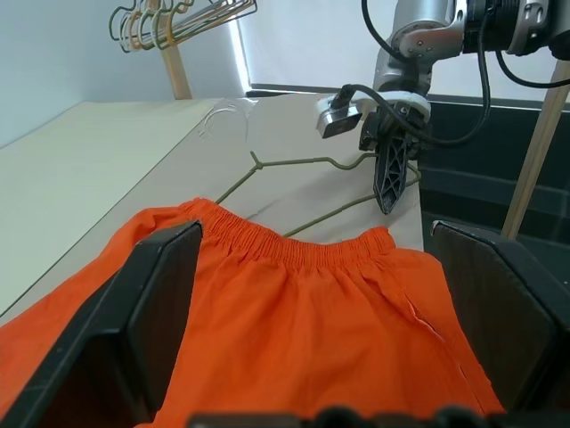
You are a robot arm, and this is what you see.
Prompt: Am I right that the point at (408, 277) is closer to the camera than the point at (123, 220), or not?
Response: Yes.

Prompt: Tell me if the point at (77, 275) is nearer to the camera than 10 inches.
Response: No.

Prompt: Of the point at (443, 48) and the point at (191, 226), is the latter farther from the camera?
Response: No.

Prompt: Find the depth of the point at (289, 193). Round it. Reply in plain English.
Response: Looks like 18 inches.

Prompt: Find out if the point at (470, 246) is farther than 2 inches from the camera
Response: Yes.

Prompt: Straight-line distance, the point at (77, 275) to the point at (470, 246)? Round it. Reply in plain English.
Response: Straight line: 14 inches.

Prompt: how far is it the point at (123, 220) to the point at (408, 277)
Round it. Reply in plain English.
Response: Approximately 14 inches.

